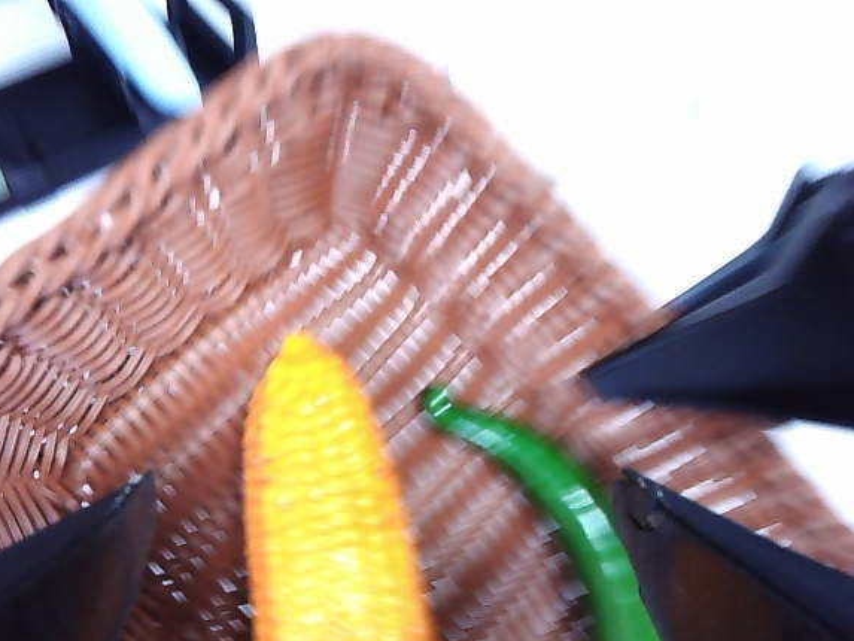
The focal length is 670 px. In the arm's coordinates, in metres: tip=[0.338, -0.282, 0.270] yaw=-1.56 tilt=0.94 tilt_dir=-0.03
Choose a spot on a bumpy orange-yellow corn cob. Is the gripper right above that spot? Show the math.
Bumpy orange-yellow corn cob: pixel (345, 637)
Going straight down, the gripper lands at: (375, 590)
Error right in the image ≈ -0.008 m
Error up in the image ≈ -0.013 m
Image right, in the arm's axes = (cos(yaw), sin(yaw)) = (cos(-1.56), sin(-1.56)) = (0.011, -1.000)
Image up, in the arm's axes = (-sin(yaw), cos(yaw)) = (1.000, 0.011)
Move = error right * image right + error up * image up = -0.008 * (0.011, -1.000) + (-0.013) * (1.000, 0.011) = (-0.013, 0.008) m
Goal = tip + move = (0.338, -0.282) + (-0.013, 0.008) = (0.325, -0.274) m
Distance to move = sqrt((-0.013)^2 + 0.008^2) = 0.015 m
Lined up (within 0.02 m)? 0.015 < 0.02, so yes
